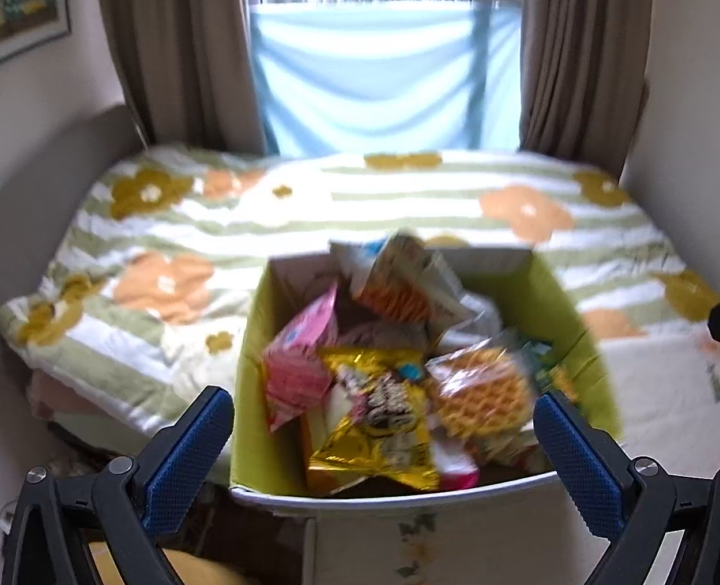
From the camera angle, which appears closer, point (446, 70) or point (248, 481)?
point (248, 481)

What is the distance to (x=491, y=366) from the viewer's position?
11.48 inches

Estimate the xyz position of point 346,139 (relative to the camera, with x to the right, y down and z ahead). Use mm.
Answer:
(-62, -634, 1385)

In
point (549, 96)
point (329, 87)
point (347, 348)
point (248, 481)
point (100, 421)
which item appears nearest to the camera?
point (248, 481)

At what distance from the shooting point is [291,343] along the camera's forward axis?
288 mm

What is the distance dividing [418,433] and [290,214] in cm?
85.6

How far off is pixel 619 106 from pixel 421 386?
138.1 cm

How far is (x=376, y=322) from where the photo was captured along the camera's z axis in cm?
37.1

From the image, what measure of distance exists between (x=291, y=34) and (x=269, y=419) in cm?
137.3

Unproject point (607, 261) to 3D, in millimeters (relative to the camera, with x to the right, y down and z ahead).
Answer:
(665, -83, 788)

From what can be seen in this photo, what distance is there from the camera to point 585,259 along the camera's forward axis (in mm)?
803

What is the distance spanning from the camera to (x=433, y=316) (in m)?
0.322

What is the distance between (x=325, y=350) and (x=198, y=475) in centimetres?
21.0

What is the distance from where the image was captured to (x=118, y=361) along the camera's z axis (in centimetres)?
58.1

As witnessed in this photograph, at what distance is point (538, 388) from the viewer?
280 millimetres

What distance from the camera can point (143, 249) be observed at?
0.831m

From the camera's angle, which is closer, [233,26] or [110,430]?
[110,430]

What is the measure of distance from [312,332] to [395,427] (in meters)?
0.107

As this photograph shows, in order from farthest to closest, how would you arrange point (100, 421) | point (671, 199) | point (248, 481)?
point (671, 199), point (100, 421), point (248, 481)

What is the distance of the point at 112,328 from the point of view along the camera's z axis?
613 millimetres

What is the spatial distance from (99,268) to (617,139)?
179.0 centimetres

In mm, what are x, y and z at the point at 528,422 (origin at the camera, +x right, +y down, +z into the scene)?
(140, 110, 261)

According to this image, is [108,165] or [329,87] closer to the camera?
[108,165]
